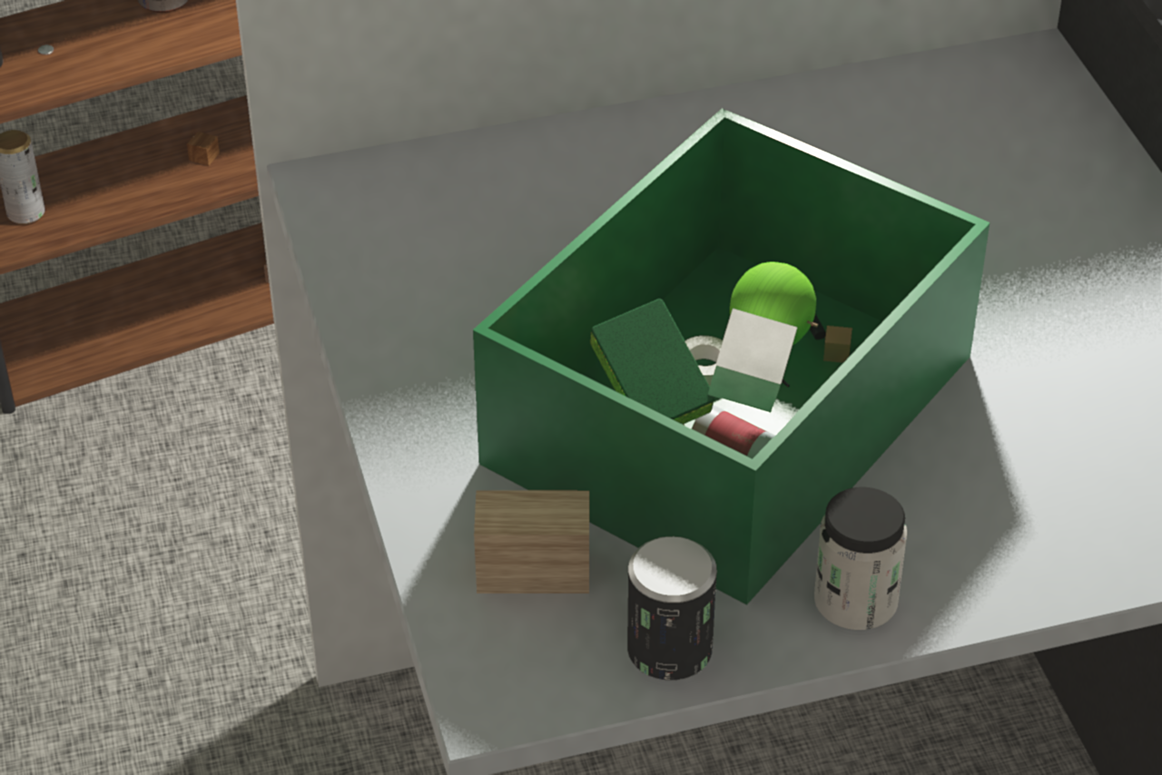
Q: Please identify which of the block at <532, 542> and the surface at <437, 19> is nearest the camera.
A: Closer: the block at <532, 542>
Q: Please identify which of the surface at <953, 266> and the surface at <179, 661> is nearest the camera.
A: Closer: the surface at <953, 266>
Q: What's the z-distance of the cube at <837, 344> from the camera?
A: The camera is 2.40 m from the cube at <837, 344>.
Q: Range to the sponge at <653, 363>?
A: The camera is 2.24 m from the sponge at <653, 363>.
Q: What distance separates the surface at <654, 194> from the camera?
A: The depth is 2.37 m.
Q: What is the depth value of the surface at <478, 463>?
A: Around 2.32 m.
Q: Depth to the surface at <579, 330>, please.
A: Roughly 2.36 m from the viewpoint.
